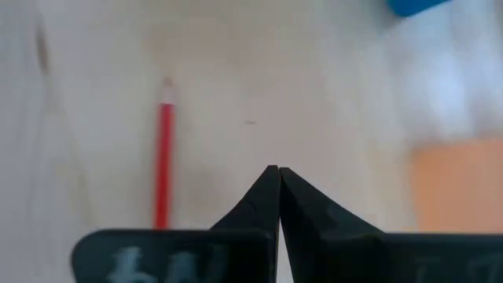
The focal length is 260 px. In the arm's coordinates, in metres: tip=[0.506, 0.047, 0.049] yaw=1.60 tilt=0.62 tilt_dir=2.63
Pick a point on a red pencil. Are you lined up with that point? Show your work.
Red pencil: at (163, 164)
Spot straight below the gripper: (237, 184)
Gap right in the image: about -0.045 m
Gap up in the image: about 0.010 m
Image right, in the arm's axes = (cos(yaw), sin(yaw)) = (cos(1.60), sin(1.60)) = (-0.029, 1.000)
Image up, in the arm's axes = (-sin(yaw), cos(yaw)) = (-1.000, -0.029)
Move = gap right * image right + gap up * image up = -0.045 * (-0.029, 1.000) + 0.010 * (-1.000, -0.029) = (-0.009, -0.045) m
Target = tip + move = (0.506, 0.047) + (-0.009, -0.045) = (0.497, 0.002) m
Distance to move = sqrt((-0.009)^2 + (-0.045)^2) = 0.046 m
Lined up (within 0.02 m)? 0.046 >= 0.02, so no
